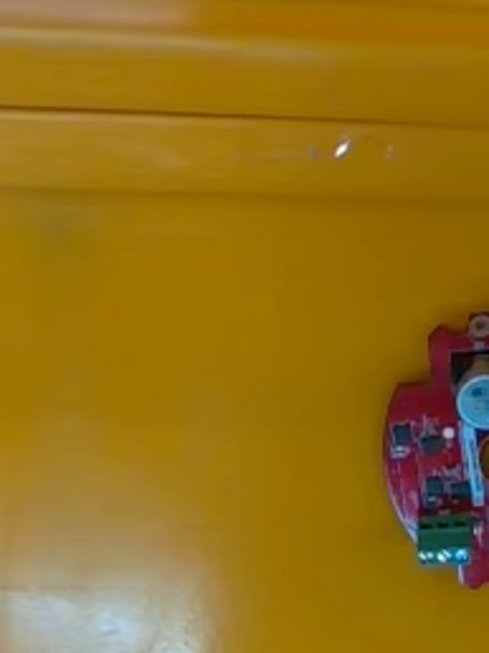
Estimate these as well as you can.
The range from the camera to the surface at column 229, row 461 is 11 inches.
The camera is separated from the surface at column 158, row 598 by 12 inches.
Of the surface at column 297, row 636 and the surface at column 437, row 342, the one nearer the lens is the surface at column 437, row 342.
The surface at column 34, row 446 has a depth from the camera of 11 inches.
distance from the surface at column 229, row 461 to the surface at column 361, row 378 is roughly 2 inches
